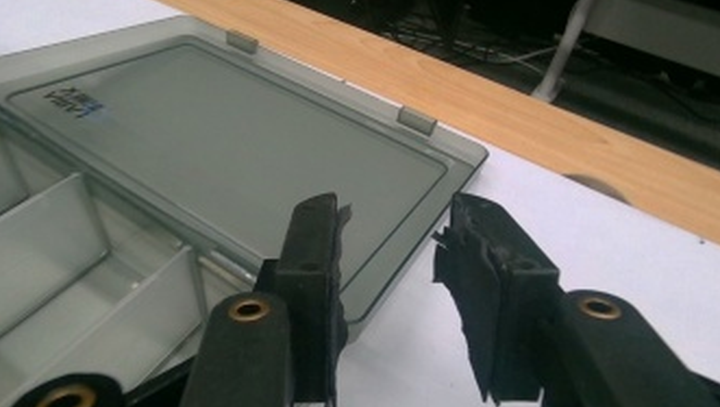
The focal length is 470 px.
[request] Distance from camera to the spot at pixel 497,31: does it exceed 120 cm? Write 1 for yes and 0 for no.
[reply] 1
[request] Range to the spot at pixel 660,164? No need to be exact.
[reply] 30 cm
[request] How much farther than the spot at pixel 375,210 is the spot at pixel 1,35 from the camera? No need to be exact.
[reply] 7 cm
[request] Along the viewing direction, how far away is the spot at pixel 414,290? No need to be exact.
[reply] 18 cm
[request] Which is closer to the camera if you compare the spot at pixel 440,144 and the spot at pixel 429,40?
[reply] the spot at pixel 440,144
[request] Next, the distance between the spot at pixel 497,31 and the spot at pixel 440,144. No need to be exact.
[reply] 179 cm
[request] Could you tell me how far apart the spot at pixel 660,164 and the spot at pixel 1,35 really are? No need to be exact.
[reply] 40 cm
